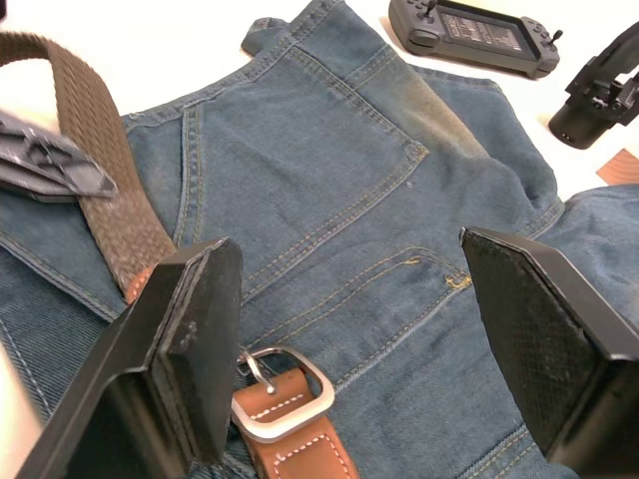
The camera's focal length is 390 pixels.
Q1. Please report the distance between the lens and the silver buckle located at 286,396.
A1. about 6.2 in

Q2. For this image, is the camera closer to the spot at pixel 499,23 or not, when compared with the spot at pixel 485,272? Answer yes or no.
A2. no

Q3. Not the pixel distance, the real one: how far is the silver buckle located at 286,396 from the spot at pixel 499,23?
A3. about 21.0 in

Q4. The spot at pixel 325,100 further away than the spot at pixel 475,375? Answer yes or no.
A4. yes

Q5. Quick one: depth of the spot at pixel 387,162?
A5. about 11.5 in

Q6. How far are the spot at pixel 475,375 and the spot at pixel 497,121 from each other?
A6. about 10.2 in

